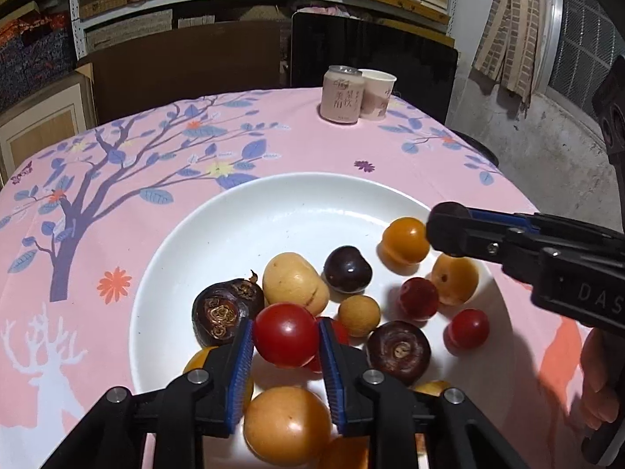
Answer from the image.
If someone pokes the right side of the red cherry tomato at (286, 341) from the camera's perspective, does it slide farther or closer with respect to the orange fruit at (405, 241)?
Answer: Farther
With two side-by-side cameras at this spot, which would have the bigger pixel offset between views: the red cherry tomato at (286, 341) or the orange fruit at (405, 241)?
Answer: The red cherry tomato
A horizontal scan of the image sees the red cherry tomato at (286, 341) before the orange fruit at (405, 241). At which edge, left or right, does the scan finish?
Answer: Right
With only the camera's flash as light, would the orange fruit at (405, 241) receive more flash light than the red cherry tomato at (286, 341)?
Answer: No
